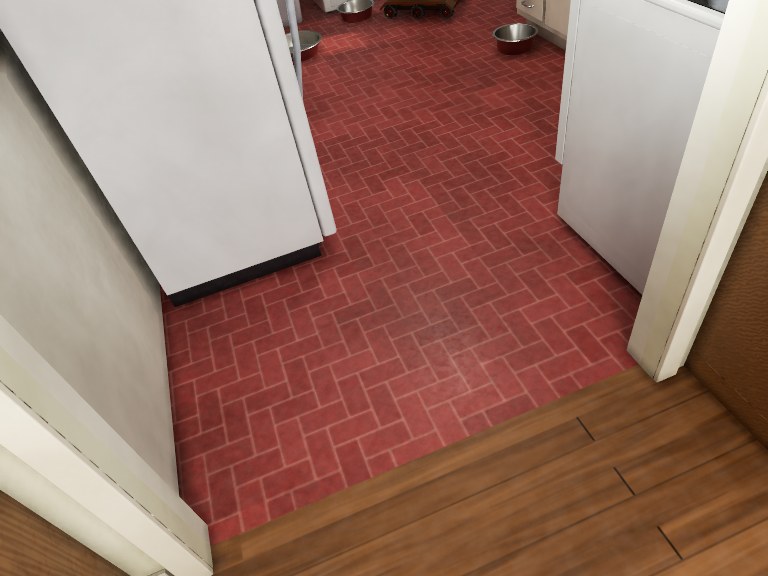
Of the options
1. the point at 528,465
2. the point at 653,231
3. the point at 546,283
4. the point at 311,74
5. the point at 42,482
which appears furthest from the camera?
the point at 311,74

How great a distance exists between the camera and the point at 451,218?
2283mm

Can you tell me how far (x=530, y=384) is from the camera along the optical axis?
1.669 metres

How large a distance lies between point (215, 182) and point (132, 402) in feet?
2.575

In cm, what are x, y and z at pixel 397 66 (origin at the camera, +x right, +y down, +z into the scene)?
(8.5, -140.1, 340.3)

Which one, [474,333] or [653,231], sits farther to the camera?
[474,333]

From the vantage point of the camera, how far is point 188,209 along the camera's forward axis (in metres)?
1.888

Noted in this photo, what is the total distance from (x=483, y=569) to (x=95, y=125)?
1642 millimetres

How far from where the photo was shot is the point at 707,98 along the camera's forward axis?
108.9cm

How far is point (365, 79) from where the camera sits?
3.338 m

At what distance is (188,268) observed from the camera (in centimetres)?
204.5

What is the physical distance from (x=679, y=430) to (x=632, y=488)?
234 millimetres

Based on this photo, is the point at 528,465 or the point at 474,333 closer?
the point at 528,465

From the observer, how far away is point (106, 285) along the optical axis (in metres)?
1.616

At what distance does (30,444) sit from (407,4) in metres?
3.884

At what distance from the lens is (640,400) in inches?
62.23

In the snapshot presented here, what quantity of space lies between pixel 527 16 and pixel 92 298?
3.059 m

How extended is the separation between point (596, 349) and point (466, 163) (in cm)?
117.8

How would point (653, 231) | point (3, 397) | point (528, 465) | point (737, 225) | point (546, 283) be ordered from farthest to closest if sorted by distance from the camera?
point (546, 283)
point (653, 231)
point (528, 465)
point (737, 225)
point (3, 397)

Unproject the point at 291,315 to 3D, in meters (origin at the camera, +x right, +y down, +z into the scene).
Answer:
(-0.347, 0.103, 2.020)

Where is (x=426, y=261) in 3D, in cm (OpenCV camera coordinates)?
(16.8, -10.4, 212.1)

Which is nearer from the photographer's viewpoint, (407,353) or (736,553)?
(736,553)

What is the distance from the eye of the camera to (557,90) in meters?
2.909
